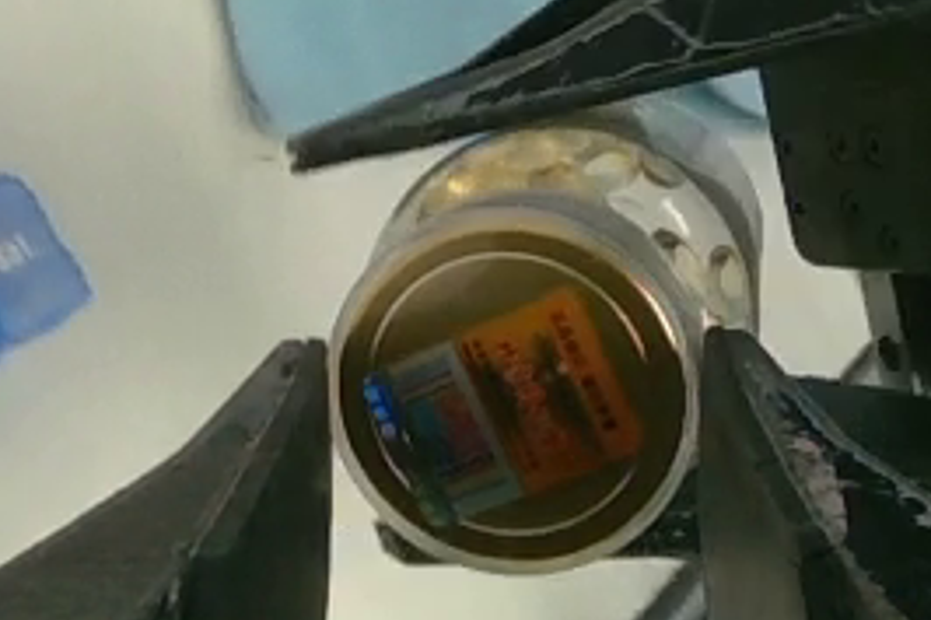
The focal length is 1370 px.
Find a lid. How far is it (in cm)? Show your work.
Position in the image: (505, 366)
Edges: (489, 217), (539, 567)
Size in pixels = sqrt((539 - 489)^2 + (567 - 217)^2) = 354 px
True size ≈ 3.6 cm
Distance = focal length * true size / size in pixels = 1370 * 3.6 / 354 = 13.9 cm
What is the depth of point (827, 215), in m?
0.210
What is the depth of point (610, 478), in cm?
10.1
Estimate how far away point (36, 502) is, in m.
0.343
